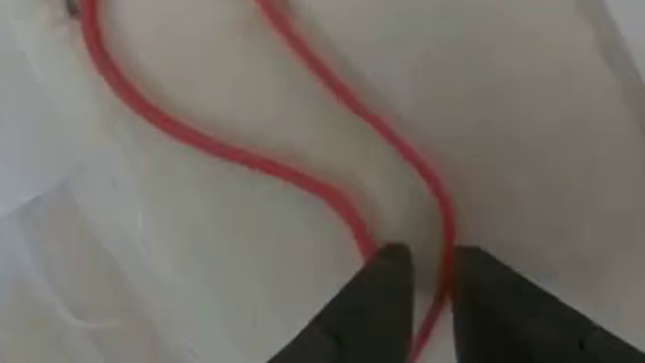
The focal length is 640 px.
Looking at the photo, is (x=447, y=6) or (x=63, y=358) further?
(x=63, y=358)

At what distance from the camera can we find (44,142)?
9.4cm

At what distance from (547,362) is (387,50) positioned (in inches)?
1.71

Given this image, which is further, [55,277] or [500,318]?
[55,277]

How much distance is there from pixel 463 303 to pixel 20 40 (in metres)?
0.072

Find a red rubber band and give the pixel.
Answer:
(234, 112)

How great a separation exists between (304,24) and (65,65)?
1.35 inches

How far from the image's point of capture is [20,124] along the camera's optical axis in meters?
0.094

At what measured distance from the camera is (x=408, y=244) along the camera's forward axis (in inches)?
3.58

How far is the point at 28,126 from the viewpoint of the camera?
0.094 m

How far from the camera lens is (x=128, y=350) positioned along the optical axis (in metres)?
0.101

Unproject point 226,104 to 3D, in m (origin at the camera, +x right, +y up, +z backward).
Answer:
(-0.013, 0.011, -0.089)

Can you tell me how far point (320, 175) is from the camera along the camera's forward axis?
0.295 feet

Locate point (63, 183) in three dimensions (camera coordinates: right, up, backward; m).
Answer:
(-0.037, 0.000, -0.096)

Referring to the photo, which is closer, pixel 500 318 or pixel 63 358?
pixel 500 318

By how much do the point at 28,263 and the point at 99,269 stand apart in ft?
0.036

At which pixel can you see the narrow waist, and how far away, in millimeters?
(449, 228), 89 millimeters

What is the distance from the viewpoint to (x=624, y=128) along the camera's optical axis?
8.2cm

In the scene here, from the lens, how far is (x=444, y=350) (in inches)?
3.72
